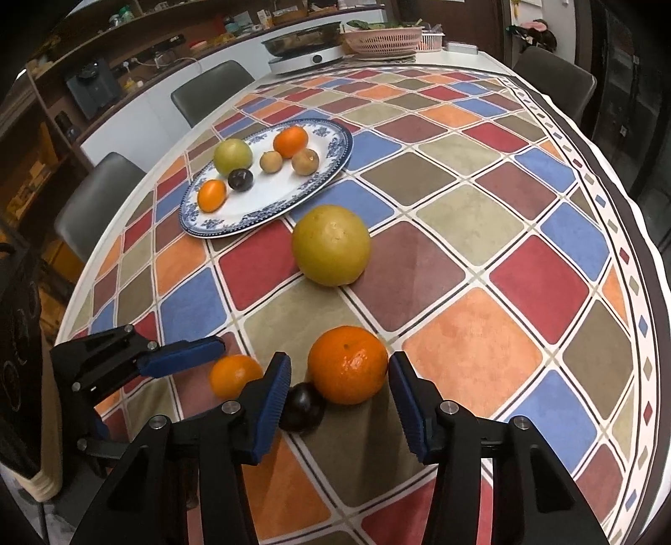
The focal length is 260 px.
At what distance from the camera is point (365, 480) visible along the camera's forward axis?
4.33 inches

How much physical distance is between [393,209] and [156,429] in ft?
0.67

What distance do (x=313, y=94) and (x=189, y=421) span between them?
540mm

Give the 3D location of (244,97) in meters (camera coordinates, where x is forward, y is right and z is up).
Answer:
(0.543, -0.265, 0.536)

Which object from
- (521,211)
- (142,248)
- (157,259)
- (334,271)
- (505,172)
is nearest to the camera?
(334,271)

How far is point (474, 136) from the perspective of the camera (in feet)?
0.77

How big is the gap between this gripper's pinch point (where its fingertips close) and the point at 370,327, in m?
0.03

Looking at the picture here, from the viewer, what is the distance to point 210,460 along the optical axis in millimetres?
51

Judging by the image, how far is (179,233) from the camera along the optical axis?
0.26 m

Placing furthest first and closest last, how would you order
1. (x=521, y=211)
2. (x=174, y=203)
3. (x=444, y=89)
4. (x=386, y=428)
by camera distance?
1. (x=444, y=89)
2. (x=174, y=203)
3. (x=521, y=211)
4. (x=386, y=428)

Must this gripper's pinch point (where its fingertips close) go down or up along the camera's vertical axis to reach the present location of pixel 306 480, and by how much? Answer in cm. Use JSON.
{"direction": "down", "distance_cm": 7.1}

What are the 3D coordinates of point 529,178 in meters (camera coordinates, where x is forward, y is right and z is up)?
(0.189, 0.189, 0.110)

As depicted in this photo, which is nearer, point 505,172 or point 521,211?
point 521,211

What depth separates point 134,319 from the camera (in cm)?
20.9

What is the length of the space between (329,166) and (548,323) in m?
0.23

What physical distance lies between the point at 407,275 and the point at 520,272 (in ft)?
0.27

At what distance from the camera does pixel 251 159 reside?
0.904ft

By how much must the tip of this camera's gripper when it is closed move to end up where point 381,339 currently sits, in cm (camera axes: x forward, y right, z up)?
(2.0, 2.4, 0.7)

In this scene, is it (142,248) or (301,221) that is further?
(142,248)

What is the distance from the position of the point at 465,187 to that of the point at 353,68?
562 millimetres

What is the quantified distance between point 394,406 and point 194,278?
196 mm

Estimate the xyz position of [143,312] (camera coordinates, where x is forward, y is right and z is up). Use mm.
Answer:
(210, -201, -24)

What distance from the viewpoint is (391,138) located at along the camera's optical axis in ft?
0.84

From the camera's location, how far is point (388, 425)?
0.12 m

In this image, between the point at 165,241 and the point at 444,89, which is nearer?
the point at 165,241

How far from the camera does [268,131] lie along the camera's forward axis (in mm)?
314

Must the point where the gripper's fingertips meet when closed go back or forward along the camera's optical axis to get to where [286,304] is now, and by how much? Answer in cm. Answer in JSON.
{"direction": "forward", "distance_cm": 4.6}
